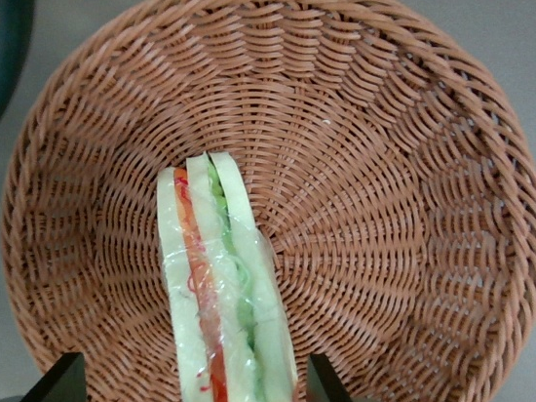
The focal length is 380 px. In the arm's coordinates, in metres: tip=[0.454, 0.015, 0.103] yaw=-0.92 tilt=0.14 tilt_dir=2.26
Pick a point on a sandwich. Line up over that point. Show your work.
Sandwich: at (219, 311)
Going straight down, the gripper lands at: (198, 359)
Gap right in the image ≈ 0.009 m
Gap up in the image ≈ 0.020 m
Image right, in the arm's axes = (cos(yaw), sin(yaw)) = (cos(-0.92), sin(-0.92)) = (0.606, -0.796)
Image up, in the arm's axes = (-sin(yaw), cos(yaw)) = (0.796, 0.606)
Move = gap right × image right + gap up × image up = 0.009 × (0.606, -0.796) + 0.020 × (0.796, 0.606) = (0.021, 0.005) m
Target = tip + move = (0.454, 0.015) + (0.021, 0.005) = (0.475, 0.020) m
Length of the move = √(0.021² + 0.005²) = 0.022 m
Lined up before the move (within 0.02 m)? 0.022 ≥ 0.02, so no
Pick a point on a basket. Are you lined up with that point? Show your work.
Basket: at (380, 213)
Going straight down, the gripper lands at: (198, 359)
Gap right in the image ≈ 0.095 m
Gap up in the image ≈ 0.055 m
Image right, in the arm's axes = (cos(yaw), sin(yaw)) = (cos(-0.92), sin(-0.92)) = (0.606, -0.796)
Image up, in the arm's axes = (-sin(yaw), cos(yaw)) = (0.796, 0.606)
Move = gap right × image right + gap up × image up = 0.095 × (0.606, -0.796) + 0.055 × (0.796, 0.606) = (0.101, -0.042) m
Target = tip + move = (0.454, 0.015) + (0.101, -0.042) = (0.555, -0.027) m
Length of the move = √(0.101² + (-0.042)²) = 0.109 m
Lined up (within 0.02 m)? 0.109 ≥ 0.02, so no
